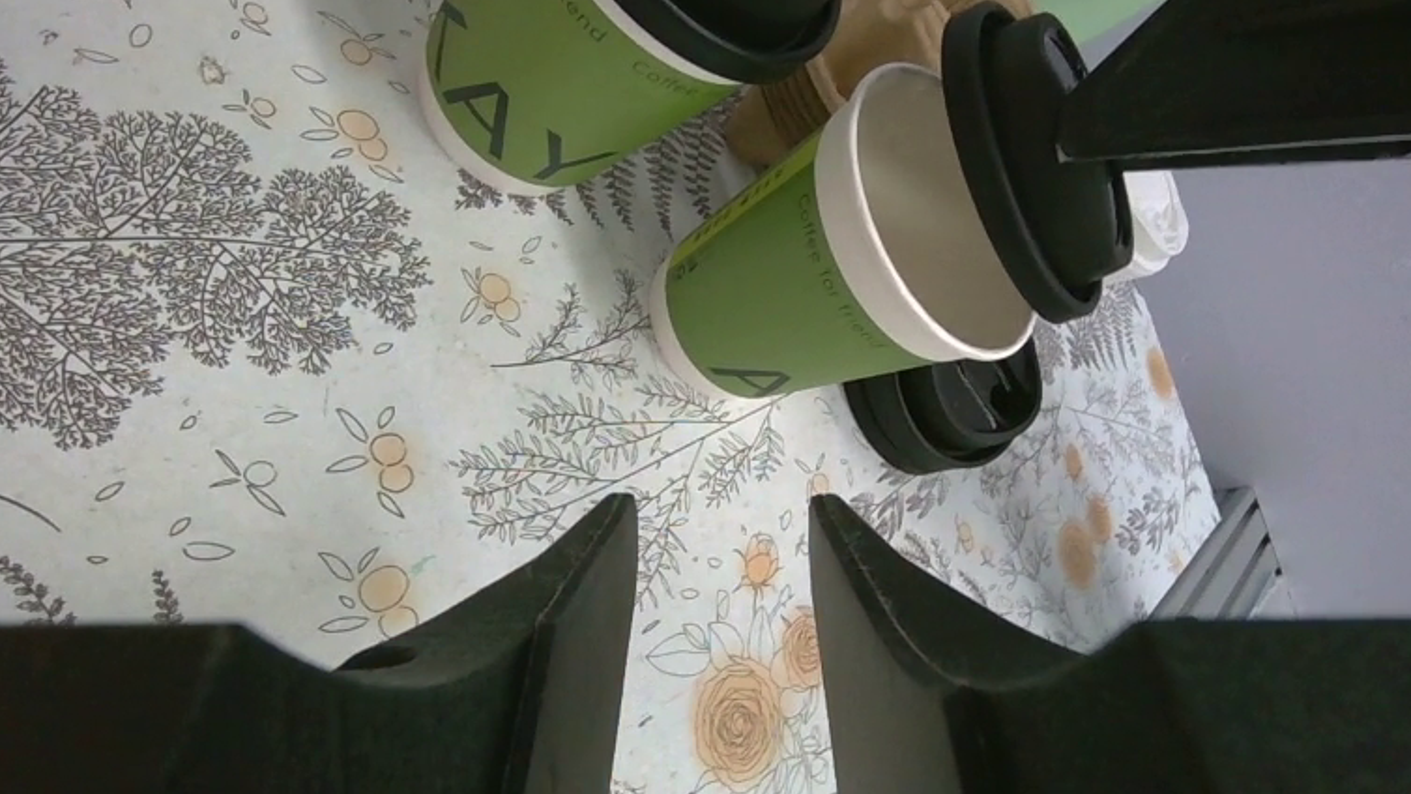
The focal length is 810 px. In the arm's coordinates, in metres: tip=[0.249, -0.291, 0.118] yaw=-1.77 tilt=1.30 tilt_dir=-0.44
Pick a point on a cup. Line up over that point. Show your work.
Cup: pixel (597, 38)
Where the gripper would land: (475, 560)
Gap right in the image ≈ -0.023 m, after correcting for the viewing angle (in raw pixels, the point is right of the landing spot)
Gap up in the image ≈ 0.108 m
Image right, in the arm's axes = (cos(yaw), sin(yaw)) = (cos(-1.77), sin(-1.77)) = (-0.198, -0.980)
Image up, in the arm's axes = (-sin(yaw), cos(yaw)) = (0.980, -0.198)
Move = gap right × image right + gap up × image up = -0.023 × (-0.198, -0.980) + 0.108 × (0.980, -0.198) = (0.110, 0.001) m
Target = tip + move = (0.249, -0.291) + (0.110, 0.001) = (0.359, -0.290) m
Distance to move = √(0.110² + 0.001²) = 0.110 m
Lined up already (within 0.02 m)? 0.110 ≥ 0.02, so no
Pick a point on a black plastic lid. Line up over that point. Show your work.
Black plastic lid: pixel (736, 0)
Where the gripper would land: (475, 560)
Gap right in the image ≈ -0.005 m, after correcting for the viewing angle (in raw pixels, the point is right of the landing spot)
Gap up in the image ≈ 0.108 m
Image right, in the arm's axes = (cos(yaw), sin(yaw)) = (cos(-1.77), sin(-1.77)) = (-0.198, -0.980)
Image up, in the arm's axes = (-sin(yaw), cos(yaw)) = (0.980, -0.198)
Move = gap right × image right + gap up × image up = -0.005 × (-0.198, -0.980) + 0.108 × (0.980, -0.198) = (0.107, -0.016) m
Target = tip + move = (0.249, -0.291) + (0.107, -0.016) = (0.356, -0.307) m
Distance to move = √(0.107² + (-0.016)²) = 0.108 m
Lined up already (within 0.02 m)? 0.108 ≥ 0.02, so no
